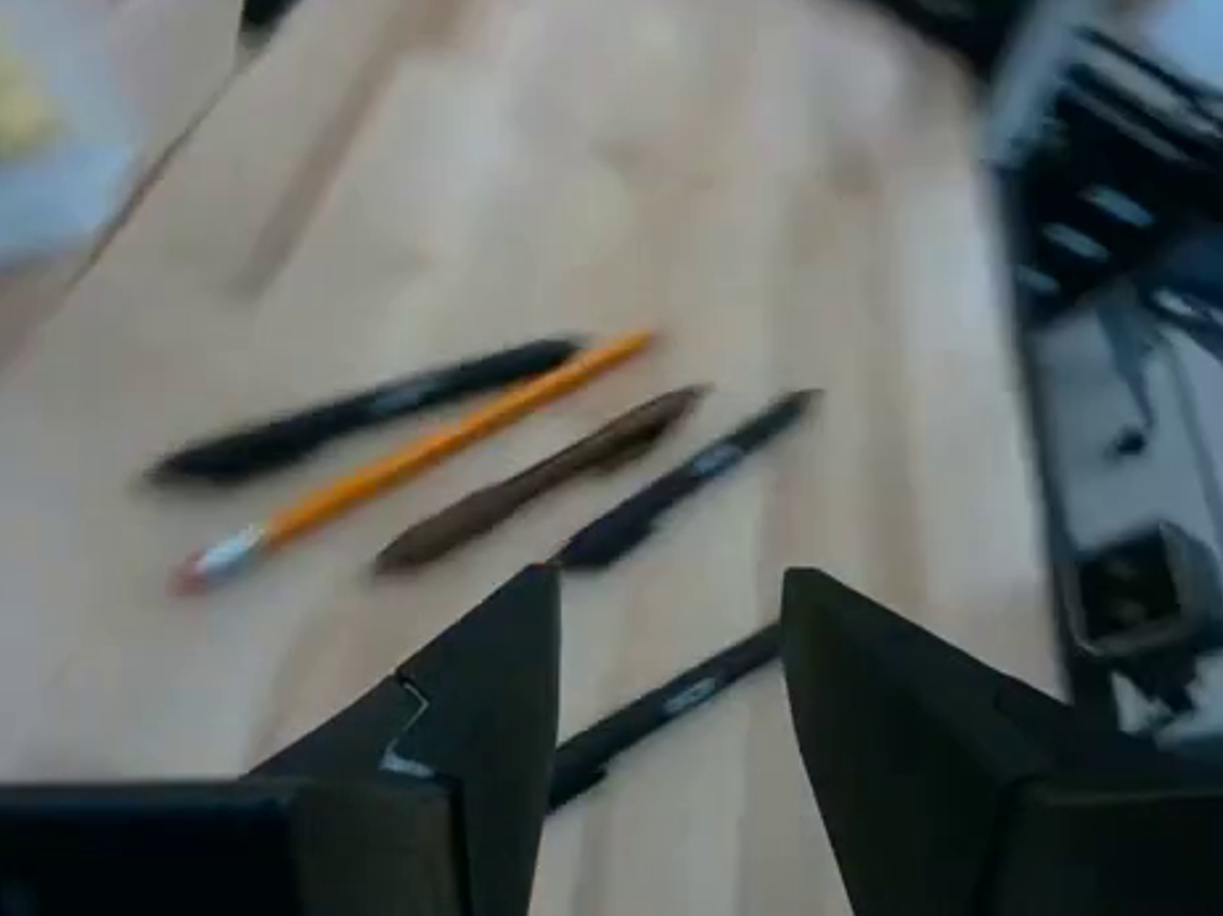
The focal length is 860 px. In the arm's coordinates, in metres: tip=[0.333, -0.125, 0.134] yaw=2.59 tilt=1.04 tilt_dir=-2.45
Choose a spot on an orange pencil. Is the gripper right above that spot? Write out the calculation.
Orange pencil: at (438, 446)
Spot straight below the gripper: (377, 808)
Offset right in the image ~ 0.001 m
Offset up in the image ~ 0.102 m
Image right, in the arm's axes = (cos(yaw), sin(yaw)) = (cos(2.59), sin(2.59)) = (-0.852, 0.524)
Image up, in the arm's axes = (-sin(yaw), cos(yaw)) = (-0.524, -0.852)
Move = offset right * image right + offset up * image up = 0.001 * (-0.852, 0.524) + 0.102 * (-0.524, -0.852) = (-0.054, -0.086) m
Goal = tip + move = (0.333, -0.125) + (-0.054, -0.086) = (0.279, -0.211) m
Length of the move = sqrt((-0.054)**2 + (-0.086)**2) = 0.102 m
Lined up (within 0.02 m)? 0.102 >= 0.02, so no
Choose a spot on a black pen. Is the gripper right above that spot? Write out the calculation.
Black pen: at (226, 459)
Spot straight below the gripper: (377, 808)
Offset right in the image ~ -0.054 m
Offset up in the image ~ 0.081 m
Image right, in the arm's axes = (cos(yaw), sin(yaw)) = (cos(2.59), sin(2.59)) = (-0.852, 0.524)
Image up, in the arm's axes = (-sin(yaw), cos(yaw)) = (-0.524, -0.852)
Move = offset right * image right + offset up * image up = -0.054 * (-0.852, 0.524) + 0.081 * (-0.524, -0.852) = (0.004, -0.097) m
Goal = tip + move = (0.333, -0.125) + (0.004, -0.097) = (0.337, -0.222) m
Length of the move = sqrt(0.004**2 + (-0.097)**2) = 0.097 m
Lined up (within 0.02 m)? 0.097 >= 0.02, so no
